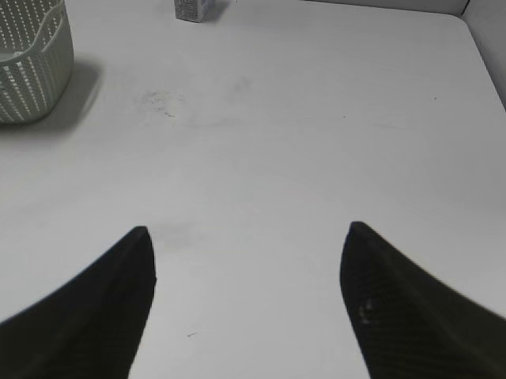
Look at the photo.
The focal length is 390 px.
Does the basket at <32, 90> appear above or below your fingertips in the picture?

Above.

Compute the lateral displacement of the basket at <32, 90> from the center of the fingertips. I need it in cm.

21.0 centimeters left.

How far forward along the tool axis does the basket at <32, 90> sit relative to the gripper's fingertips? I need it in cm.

Around 29.4 centimeters.

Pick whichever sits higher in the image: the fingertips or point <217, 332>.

The fingertips.

